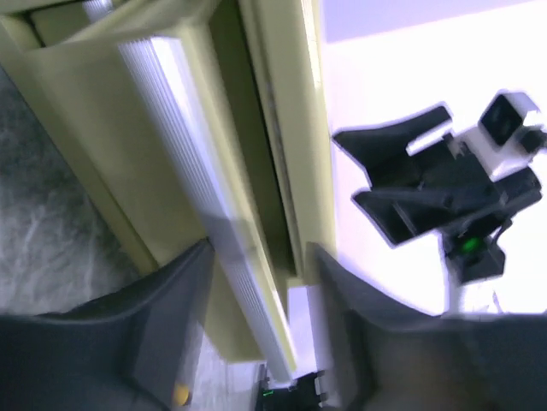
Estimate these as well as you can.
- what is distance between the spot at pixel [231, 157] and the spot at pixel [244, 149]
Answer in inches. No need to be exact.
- approx. 5 inches
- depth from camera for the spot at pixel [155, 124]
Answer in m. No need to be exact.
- approx. 0.11 metres
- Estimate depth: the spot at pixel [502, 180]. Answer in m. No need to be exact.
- approx. 0.34 metres
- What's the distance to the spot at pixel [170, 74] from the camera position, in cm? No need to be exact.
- approx. 10 centimetres
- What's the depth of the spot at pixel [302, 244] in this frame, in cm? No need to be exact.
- approx. 28 centimetres
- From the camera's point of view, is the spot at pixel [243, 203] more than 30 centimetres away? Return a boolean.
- false
